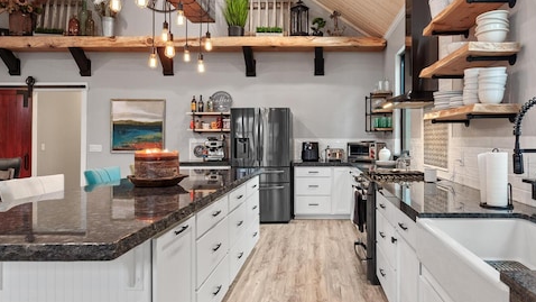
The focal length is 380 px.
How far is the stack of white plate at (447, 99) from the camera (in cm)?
251.5
